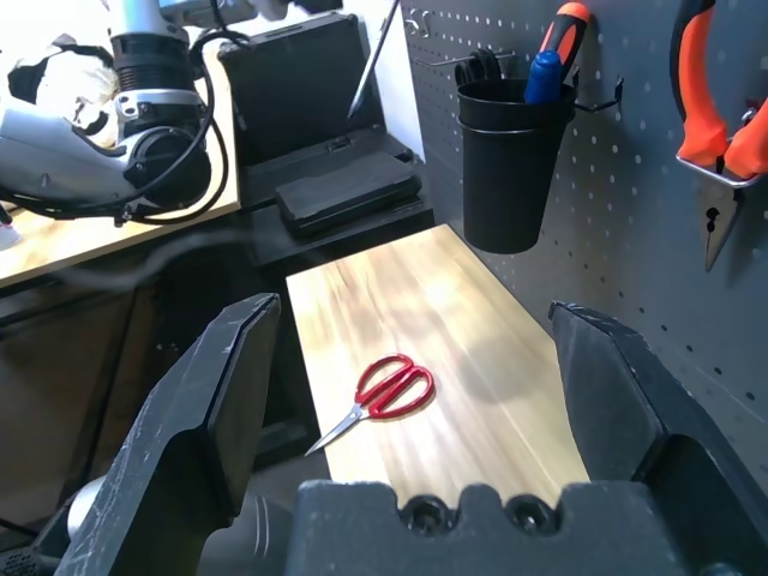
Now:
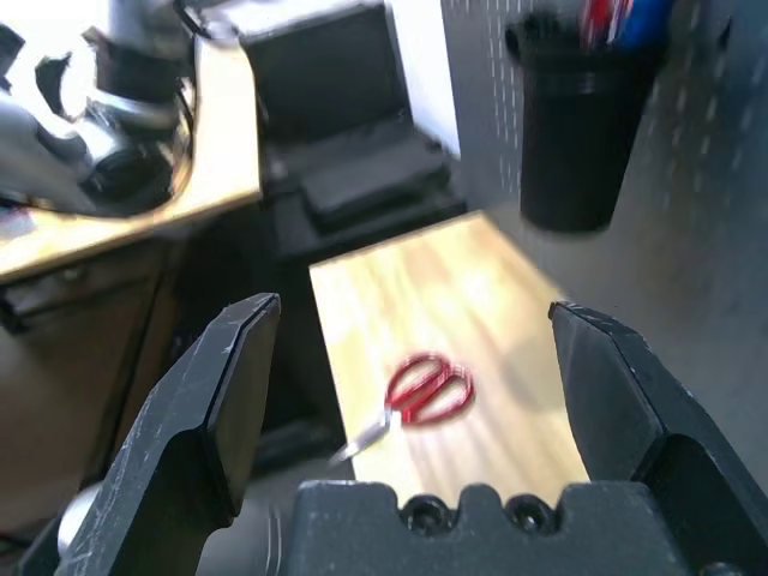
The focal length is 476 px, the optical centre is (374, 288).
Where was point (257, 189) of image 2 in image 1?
[236, 198]
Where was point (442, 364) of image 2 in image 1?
[407, 362]
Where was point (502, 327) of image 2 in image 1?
[460, 328]
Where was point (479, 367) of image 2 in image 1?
[439, 365]
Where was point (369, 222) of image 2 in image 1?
[342, 230]
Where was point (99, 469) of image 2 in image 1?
[80, 474]
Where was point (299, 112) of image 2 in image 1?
[275, 121]
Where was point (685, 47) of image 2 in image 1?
[594, 93]
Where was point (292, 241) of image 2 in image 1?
[268, 249]
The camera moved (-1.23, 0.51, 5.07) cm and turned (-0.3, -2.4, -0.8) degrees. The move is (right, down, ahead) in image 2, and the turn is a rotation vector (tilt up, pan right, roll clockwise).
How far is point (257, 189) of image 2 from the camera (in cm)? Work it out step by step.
In image 1: (236, 198)
Lens distortion: small
Corrected for the turn = (236, 198) rotated by (0.3, 2.4, 0.8) degrees = (259, 195)
Parallax in y = 195 - 189 = 6 px, too small to triangulate
Estimated depth: about 72.2 cm
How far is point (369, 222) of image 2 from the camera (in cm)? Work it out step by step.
In image 1: (342, 230)
Lens distortion: small
Corrected for the turn = (342, 230) rotated by (0.3, 2.4, 0.8) degrees = (363, 227)
Parallax in x = 363 - 369 = -6 px, too small to triangulate
Estimated depth: about 101.9 cm
